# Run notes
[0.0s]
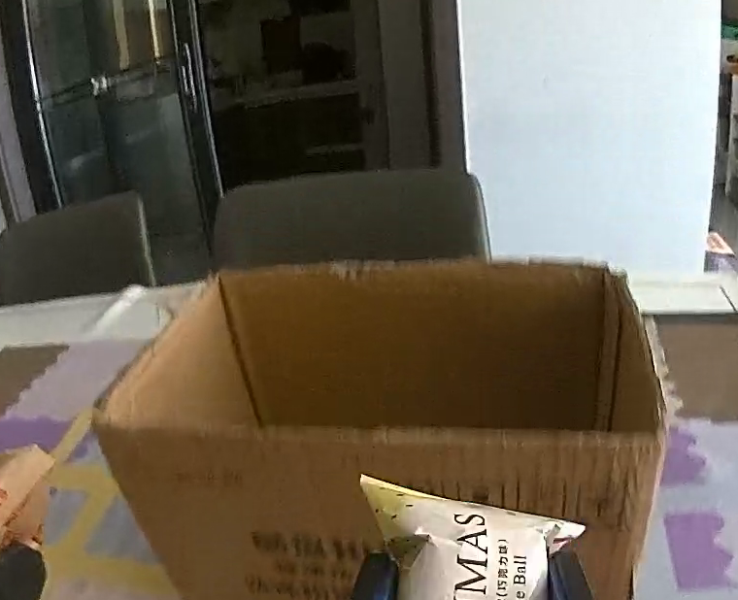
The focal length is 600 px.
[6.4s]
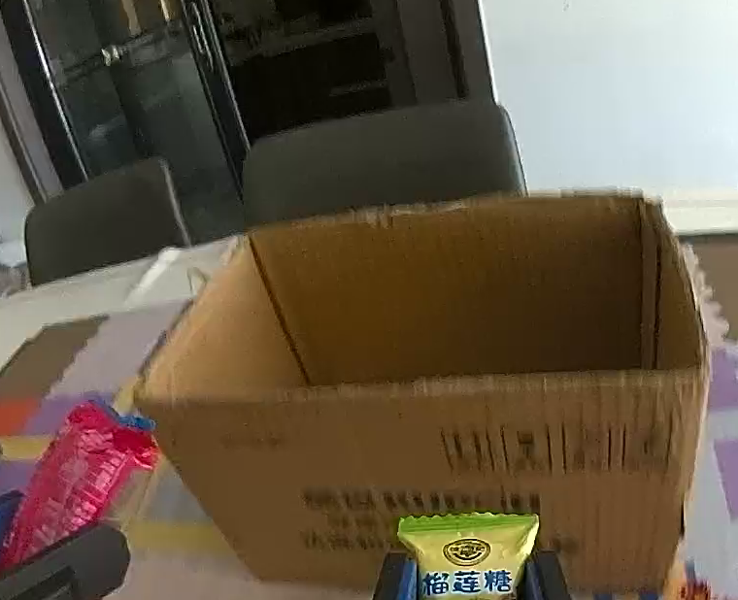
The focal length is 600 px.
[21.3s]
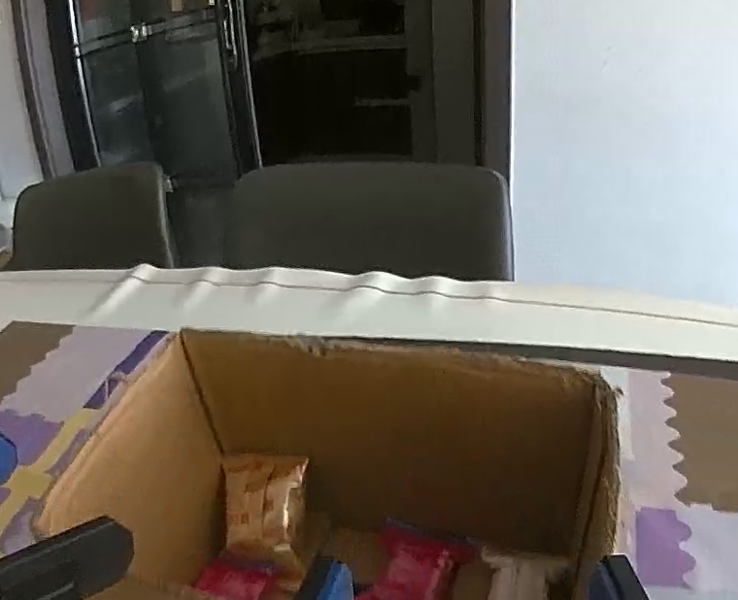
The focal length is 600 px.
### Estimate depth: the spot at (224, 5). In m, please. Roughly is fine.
1.5

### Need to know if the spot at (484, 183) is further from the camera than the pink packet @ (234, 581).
Yes.

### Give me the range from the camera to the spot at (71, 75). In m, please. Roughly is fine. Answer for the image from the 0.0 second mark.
1.7

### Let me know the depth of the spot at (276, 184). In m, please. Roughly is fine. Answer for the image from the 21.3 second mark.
0.8

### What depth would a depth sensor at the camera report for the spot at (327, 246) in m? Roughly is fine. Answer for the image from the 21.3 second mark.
0.7

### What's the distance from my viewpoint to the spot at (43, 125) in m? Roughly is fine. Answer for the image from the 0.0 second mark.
1.7

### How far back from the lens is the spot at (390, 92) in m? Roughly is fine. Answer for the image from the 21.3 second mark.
3.3

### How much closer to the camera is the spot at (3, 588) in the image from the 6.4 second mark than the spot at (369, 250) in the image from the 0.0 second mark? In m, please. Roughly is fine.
0.7

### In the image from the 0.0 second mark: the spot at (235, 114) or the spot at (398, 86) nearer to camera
spot at (398, 86)

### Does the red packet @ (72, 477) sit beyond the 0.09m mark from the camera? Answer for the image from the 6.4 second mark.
Yes.

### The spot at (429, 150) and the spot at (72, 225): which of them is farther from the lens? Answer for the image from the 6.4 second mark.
spot at (72, 225)

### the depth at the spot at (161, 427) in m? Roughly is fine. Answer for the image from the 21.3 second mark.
0.3

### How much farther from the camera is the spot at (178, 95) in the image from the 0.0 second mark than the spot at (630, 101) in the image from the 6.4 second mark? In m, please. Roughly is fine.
0.4

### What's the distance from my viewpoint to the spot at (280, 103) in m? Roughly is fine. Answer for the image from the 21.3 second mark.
3.5

